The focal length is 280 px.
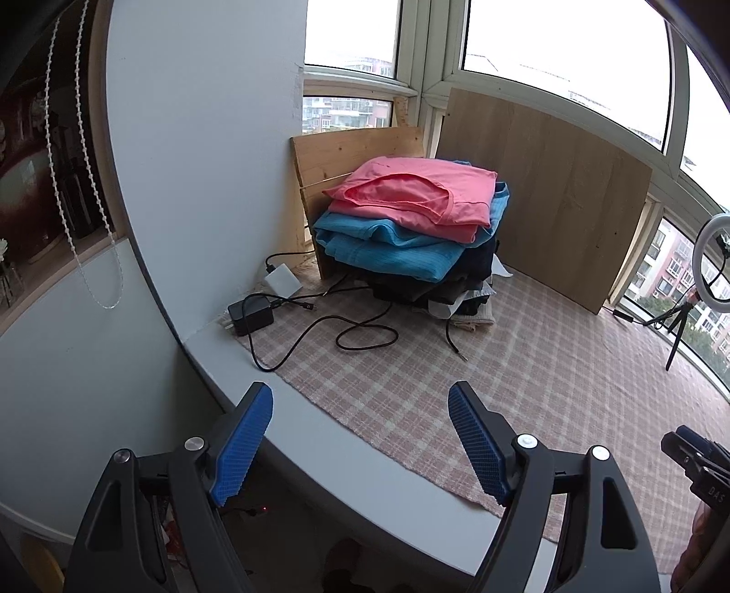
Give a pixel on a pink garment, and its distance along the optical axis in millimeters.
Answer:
[420,192], 407 millimeters

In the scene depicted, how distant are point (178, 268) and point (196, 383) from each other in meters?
0.239

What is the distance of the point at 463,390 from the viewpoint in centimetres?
10.2

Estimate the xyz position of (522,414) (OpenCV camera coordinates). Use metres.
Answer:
(0.238, 0.156, 0.341)

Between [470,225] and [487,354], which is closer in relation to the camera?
[470,225]

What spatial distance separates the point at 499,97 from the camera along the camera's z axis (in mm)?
457

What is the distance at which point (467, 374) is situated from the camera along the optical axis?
0.394 m

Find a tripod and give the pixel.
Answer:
(711,264)

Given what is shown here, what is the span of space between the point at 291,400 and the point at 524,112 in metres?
0.737

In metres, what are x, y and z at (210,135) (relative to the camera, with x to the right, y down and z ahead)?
(-0.199, -0.229, 0.275)

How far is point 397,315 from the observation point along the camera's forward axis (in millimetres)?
477

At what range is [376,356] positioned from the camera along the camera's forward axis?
0.411 meters

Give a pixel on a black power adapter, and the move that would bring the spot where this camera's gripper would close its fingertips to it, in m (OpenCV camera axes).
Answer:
(250, 311), offset (-0.173, -0.030, 0.281)

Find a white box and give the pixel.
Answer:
(283,279)

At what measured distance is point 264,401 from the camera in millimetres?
107

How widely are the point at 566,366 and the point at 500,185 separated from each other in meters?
0.356

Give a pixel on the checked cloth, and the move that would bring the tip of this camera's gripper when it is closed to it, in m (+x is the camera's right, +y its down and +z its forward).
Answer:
(524,373), offset (0.270, 0.073, 0.265)

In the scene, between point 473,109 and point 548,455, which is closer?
point 548,455

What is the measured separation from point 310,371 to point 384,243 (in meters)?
0.208

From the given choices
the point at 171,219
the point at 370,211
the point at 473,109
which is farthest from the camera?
the point at 473,109

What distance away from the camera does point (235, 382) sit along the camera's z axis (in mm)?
356

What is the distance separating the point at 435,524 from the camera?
0.236m
